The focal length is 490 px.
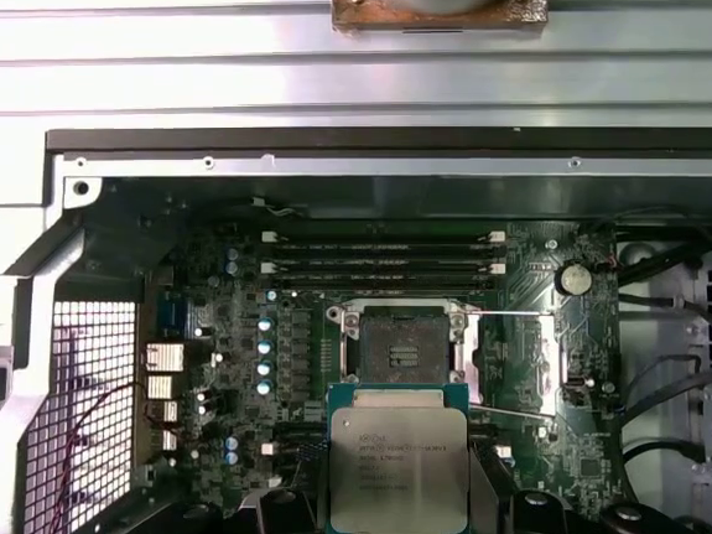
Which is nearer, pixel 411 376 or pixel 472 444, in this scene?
pixel 472 444

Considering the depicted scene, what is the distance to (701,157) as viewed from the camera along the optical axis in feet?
0.583

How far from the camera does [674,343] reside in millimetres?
330

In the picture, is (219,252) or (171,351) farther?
(219,252)

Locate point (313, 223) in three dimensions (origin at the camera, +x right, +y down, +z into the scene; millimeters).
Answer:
(-28, -29, 334)

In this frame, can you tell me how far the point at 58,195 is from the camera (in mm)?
191

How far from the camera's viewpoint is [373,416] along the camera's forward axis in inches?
6.03

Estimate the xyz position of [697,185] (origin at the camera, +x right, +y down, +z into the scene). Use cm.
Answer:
(13.9, -3.3, 19.4)

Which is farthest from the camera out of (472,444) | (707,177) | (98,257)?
(98,257)

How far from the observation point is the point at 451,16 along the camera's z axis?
1.140 ft

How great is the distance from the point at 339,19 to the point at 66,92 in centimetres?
20.8

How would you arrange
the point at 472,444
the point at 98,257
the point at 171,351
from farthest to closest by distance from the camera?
the point at 171,351, the point at 98,257, the point at 472,444

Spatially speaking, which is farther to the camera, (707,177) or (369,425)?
(707,177)

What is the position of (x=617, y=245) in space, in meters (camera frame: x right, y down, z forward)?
(0.185, -0.015, 0.341)

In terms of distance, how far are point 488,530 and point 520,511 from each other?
2.3 centimetres

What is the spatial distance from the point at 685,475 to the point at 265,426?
285 millimetres

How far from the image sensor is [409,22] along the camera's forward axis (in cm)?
35.0

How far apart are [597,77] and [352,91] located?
176 mm

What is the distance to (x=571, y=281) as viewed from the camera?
1.041ft

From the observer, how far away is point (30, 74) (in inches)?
14.45

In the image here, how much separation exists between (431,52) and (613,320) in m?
0.225

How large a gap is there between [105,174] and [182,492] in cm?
22.8

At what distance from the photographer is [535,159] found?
18.1cm
